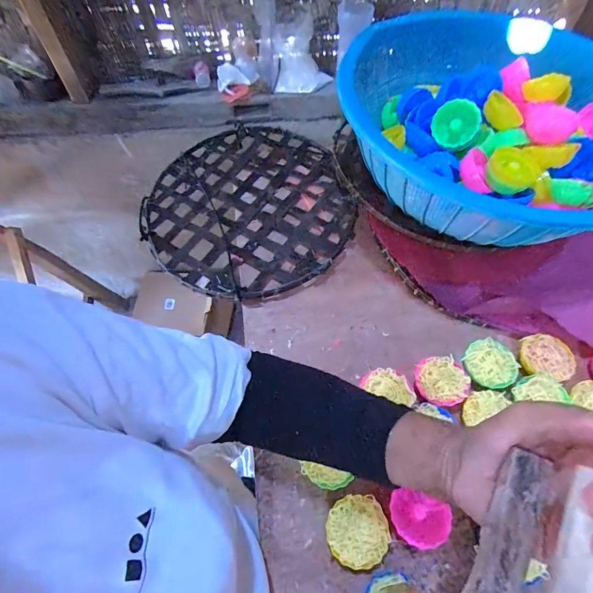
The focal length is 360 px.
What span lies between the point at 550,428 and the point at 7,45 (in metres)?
1.078

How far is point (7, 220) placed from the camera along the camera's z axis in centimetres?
100.7

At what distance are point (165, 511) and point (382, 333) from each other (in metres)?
0.338

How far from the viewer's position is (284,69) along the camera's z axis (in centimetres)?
84.8

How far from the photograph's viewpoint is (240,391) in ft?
1.034

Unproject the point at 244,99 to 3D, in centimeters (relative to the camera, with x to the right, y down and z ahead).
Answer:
(-12.4, -47.4, 87.1)

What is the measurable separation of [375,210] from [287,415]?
356 millimetres

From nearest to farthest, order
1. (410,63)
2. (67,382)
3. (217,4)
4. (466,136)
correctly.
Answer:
(67,382) < (466,136) < (410,63) < (217,4)

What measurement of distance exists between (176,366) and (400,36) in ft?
1.820

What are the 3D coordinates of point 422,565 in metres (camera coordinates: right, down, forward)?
(0.127, 0.272, 0.366)

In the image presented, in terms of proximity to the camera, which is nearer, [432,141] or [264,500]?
[264,500]

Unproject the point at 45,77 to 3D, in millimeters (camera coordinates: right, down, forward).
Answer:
(-542, -473, 782)

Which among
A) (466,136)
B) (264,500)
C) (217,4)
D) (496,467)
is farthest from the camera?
(217,4)

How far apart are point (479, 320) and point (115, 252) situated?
105.8 cm

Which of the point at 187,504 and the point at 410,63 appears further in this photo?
the point at 410,63

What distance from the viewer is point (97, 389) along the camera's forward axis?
0.716 feet

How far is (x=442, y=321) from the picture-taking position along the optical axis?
498mm

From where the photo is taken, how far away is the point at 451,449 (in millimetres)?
260

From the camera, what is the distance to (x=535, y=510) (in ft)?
0.720

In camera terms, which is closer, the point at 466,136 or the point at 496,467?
the point at 496,467

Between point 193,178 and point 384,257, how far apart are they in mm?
353

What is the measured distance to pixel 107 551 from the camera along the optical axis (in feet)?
0.661

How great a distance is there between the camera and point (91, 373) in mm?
217
